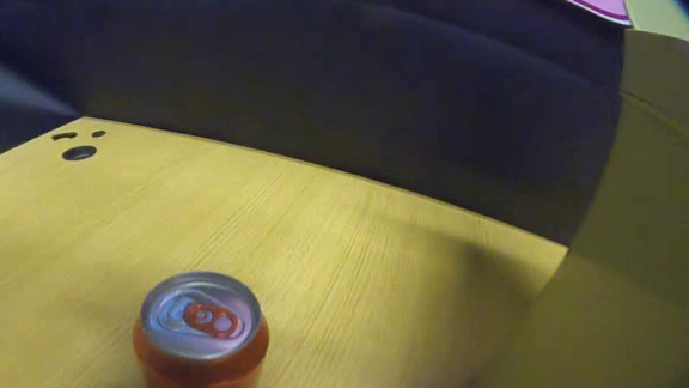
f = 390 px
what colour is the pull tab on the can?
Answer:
red-orange
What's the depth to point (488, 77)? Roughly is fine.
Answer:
~14 inches
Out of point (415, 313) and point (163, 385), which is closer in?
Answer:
Point (163, 385)
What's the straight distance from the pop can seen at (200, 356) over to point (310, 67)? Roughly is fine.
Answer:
~15 inches
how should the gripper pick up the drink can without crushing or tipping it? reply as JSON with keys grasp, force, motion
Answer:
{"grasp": "around the sides of the body, below the rim", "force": "light, just enough to stop slipping", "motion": "lift straight up and keep it upright"}
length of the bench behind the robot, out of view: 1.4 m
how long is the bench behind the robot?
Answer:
1.4 m
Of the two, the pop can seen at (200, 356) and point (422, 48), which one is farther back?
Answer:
Point (422, 48)
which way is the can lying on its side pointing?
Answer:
The can isn't on its side, it's standing upright.
